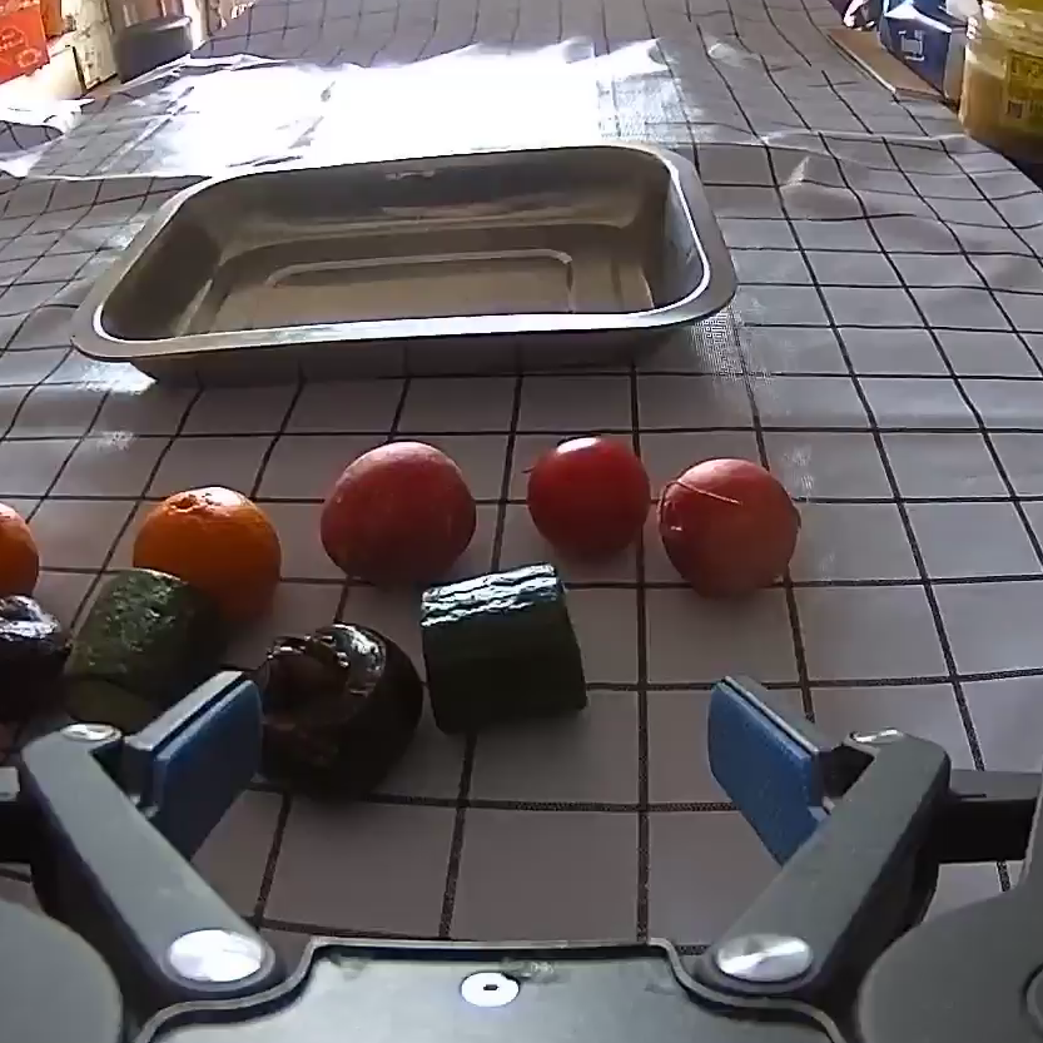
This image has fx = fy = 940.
> From this photo, how wide is the tomato at 585,490 (cm)? Roughly is fine. Reply in plain English.
roughly 3 cm
> From where this photo was taken, how far away is the tomato at 585,490 (cm)? Roughly is fine. Reply in plain English.
I'd estimate 25 cm.
> the depth at the steel tray (cm)? Roughly is fine. Reply in plain English.
Roughly 41 cm from the viewpoint.
